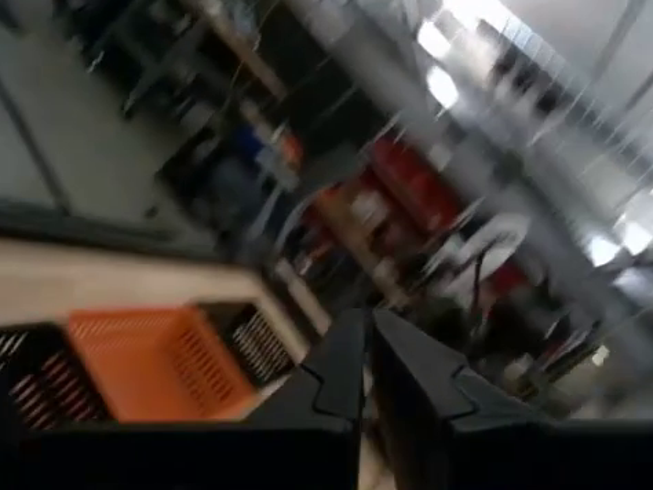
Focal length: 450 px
[request] Pulling the orange basket seen at (167, 373) to centre it in the picture: is the leading edge its left or right side?
[reply] right
[request] If you were aiming the camera, would you swing it right or left to put the orange basket seen at (167, 373) dead centre?
[reply] left
